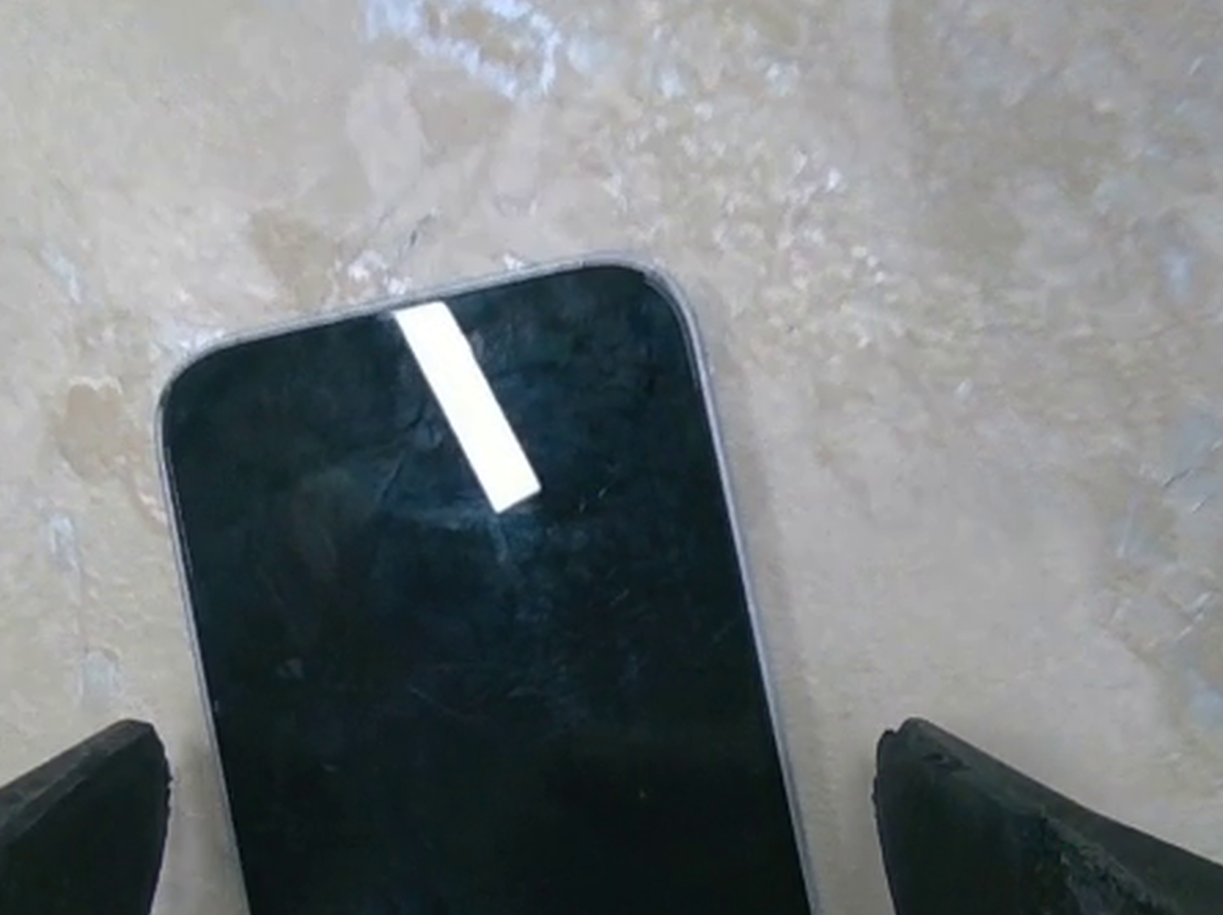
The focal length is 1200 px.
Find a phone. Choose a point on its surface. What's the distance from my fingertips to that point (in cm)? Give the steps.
Where the fingertips would meet: pixel (520, 743), depth: about 15.0 cm
Phone: pixel (474, 575), depth: about 15.1 cm
Forward = object depth - fingertip depth = 15.1 - 15.0 = 0.1 cm
Right of the fingertips: about -0.6 cm
Down from the fingertips: about -2.1 cm
Total distance = sqrt(forward^2 + right^2 + down^2) = sqrt(0.1^2 + (-0.6)^2 + (-2.1)^2) = 2.2 cm
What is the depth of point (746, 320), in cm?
15.9
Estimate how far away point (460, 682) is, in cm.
15.1
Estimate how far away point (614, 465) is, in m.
0.15
